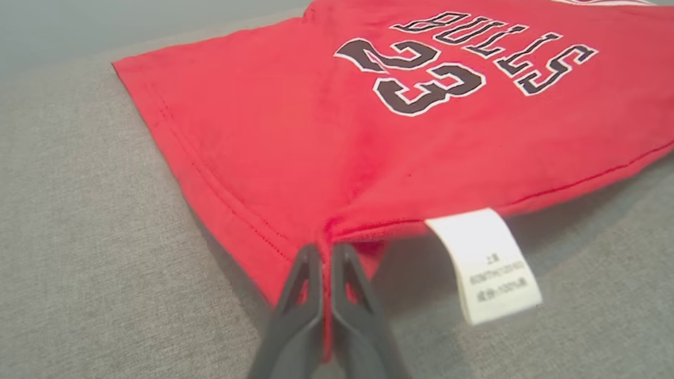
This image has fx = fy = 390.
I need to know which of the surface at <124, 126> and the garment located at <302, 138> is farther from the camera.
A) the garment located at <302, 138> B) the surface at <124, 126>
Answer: B
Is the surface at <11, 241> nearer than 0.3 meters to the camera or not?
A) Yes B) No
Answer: A
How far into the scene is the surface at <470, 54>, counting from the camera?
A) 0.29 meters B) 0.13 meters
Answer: A
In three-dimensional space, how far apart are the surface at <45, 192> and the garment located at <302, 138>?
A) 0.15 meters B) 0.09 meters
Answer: A
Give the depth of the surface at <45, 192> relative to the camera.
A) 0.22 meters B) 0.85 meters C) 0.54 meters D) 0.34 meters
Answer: A
